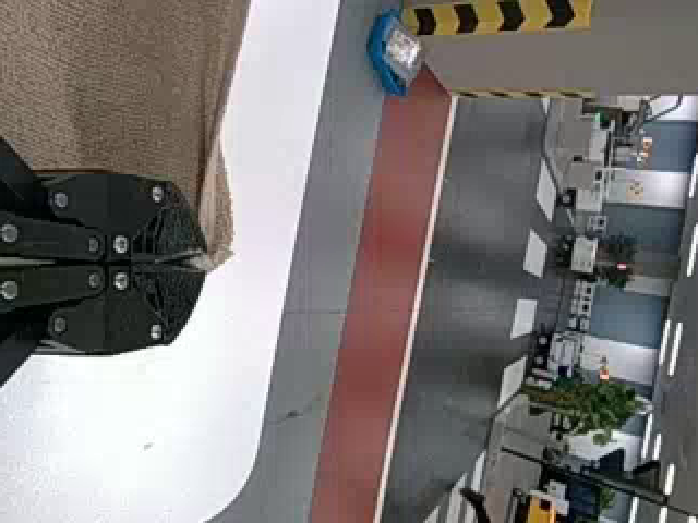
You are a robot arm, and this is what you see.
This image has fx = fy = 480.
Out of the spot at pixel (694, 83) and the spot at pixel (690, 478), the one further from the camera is the spot at pixel (690, 478).
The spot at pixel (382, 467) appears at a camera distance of 9.7ft.
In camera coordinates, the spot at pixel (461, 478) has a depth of 15.9ft.
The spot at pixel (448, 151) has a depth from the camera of 10.0ft.
